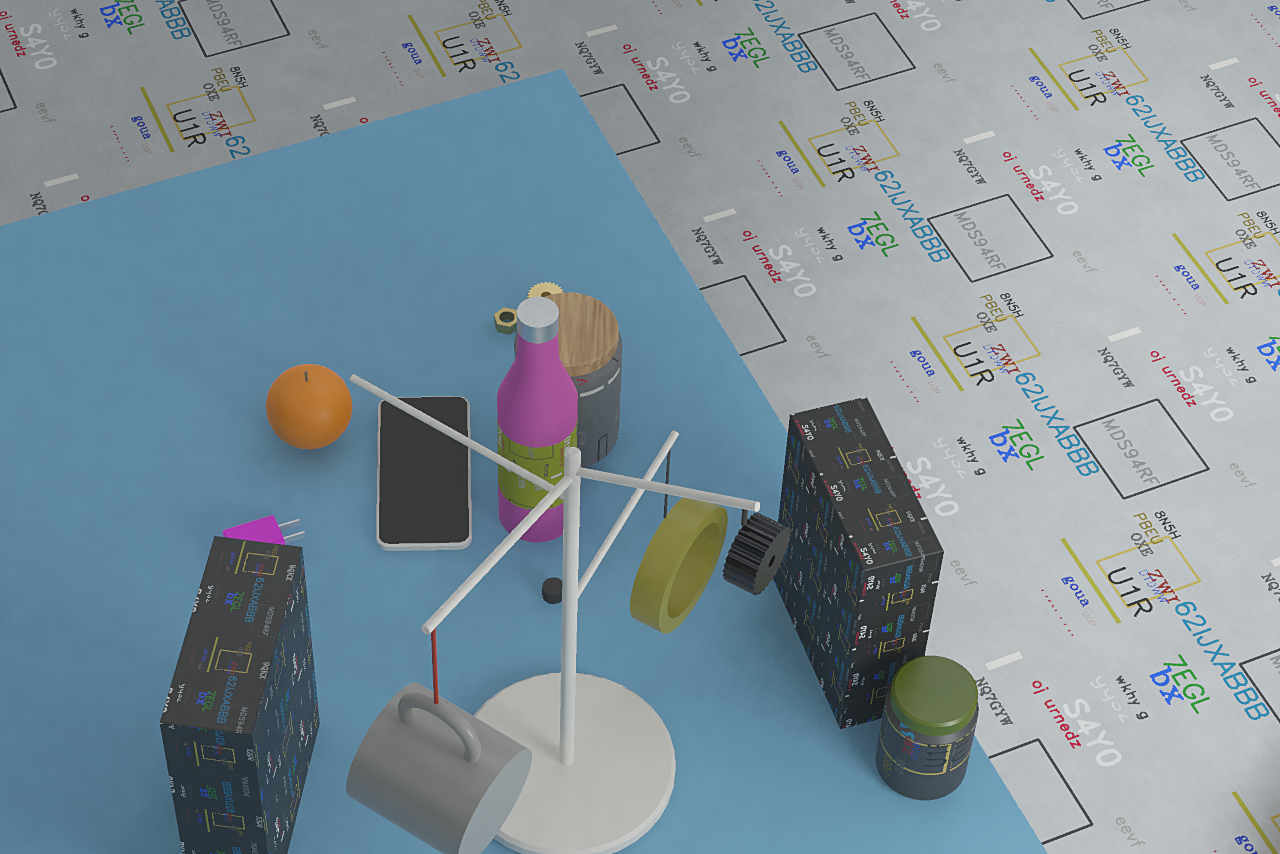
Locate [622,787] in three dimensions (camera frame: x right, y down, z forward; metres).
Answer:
(-0.013, 0.258, 2.024)

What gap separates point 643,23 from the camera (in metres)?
3.87

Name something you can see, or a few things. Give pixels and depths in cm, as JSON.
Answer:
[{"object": "box", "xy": [243, 702], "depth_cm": 182.2}, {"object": "mug", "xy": [438, 772], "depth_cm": 176.1}]

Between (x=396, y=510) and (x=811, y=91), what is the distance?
173.4 centimetres

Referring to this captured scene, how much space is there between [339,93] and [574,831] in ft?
6.36

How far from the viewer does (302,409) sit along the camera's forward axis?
2.19 meters

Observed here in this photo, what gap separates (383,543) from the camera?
2.17 m

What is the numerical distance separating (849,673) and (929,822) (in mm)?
122

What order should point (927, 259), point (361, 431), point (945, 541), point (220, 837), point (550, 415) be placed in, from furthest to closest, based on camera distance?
1. point (927, 259)
2. point (945, 541)
3. point (361, 431)
4. point (550, 415)
5. point (220, 837)

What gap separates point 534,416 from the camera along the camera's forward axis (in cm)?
207.2

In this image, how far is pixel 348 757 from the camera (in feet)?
6.72

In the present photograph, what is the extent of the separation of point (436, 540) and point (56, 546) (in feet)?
0.95

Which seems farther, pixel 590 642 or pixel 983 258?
pixel 983 258

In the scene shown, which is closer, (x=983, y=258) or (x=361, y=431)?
(x=361, y=431)

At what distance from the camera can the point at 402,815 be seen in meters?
1.77

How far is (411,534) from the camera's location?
217.3 centimetres

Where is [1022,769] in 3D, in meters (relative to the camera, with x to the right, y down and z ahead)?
(0.420, 0.376, 3.101)

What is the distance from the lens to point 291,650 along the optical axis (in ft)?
6.27
